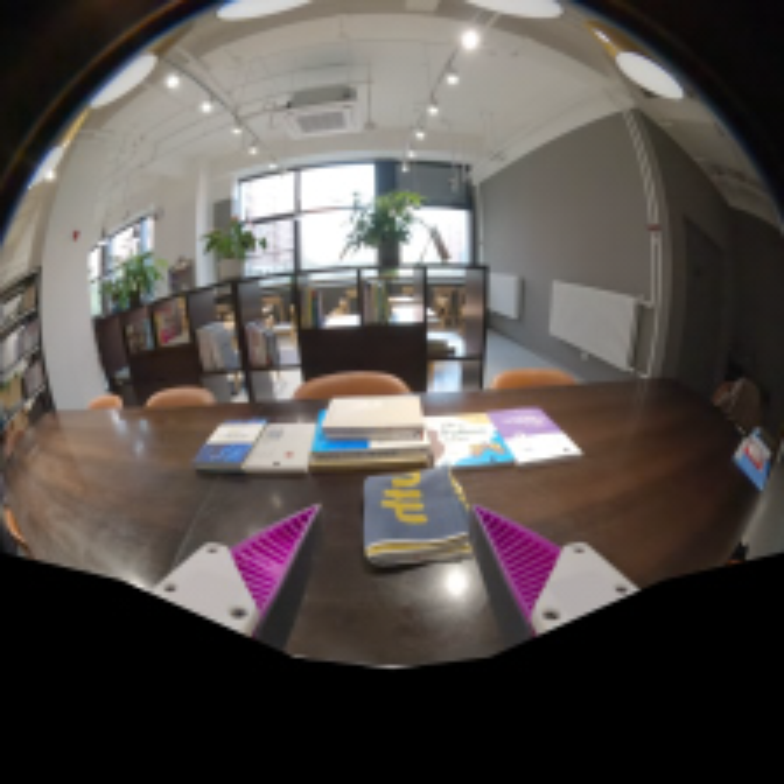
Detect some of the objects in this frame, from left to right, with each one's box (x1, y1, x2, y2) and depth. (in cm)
1. orange chair: [147, 385, 217, 410]; 104.5 cm
2. blue white book: [192, 416, 266, 472]; 67.7 cm
3. green potted plant: [203, 217, 266, 280]; 167.9 cm
4. white book: [242, 424, 315, 472]; 72.1 cm
5. orange chair: [294, 371, 410, 399]; 108.2 cm
6. blue white book: [312, 410, 430, 462]; 65.6 cm
7. white book: [322, 396, 424, 441]; 69.7 cm
8. green potted plant: [340, 192, 424, 266]; 158.4 cm
9. purple white book: [486, 410, 581, 466]; 71.0 cm
10. white radiator: [486, 273, 522, 318]; 469.7 cm
11. orange chair: [490, 368, 578, 388]; 110.5 cm
12. white radiator: [550, 280, 640, 371]; 245.6 cm

